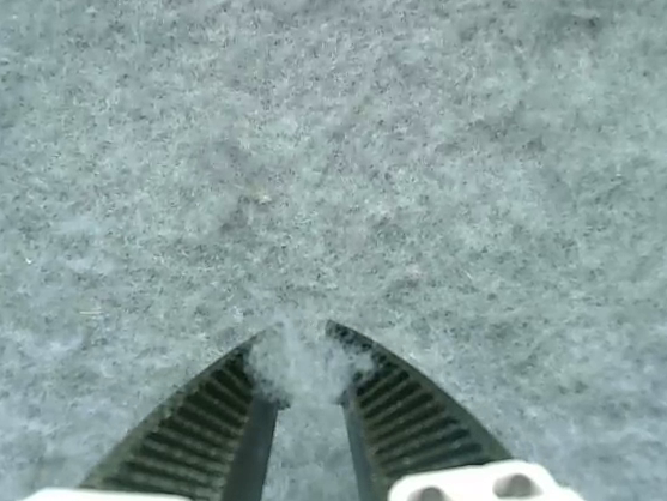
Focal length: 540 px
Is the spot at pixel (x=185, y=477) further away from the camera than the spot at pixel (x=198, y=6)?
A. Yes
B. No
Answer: B
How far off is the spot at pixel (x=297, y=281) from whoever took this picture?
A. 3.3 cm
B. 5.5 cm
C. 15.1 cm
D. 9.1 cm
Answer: C
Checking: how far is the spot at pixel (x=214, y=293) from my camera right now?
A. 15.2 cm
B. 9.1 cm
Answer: A
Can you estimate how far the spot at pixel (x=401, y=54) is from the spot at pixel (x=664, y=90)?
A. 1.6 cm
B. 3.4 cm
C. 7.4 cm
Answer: C
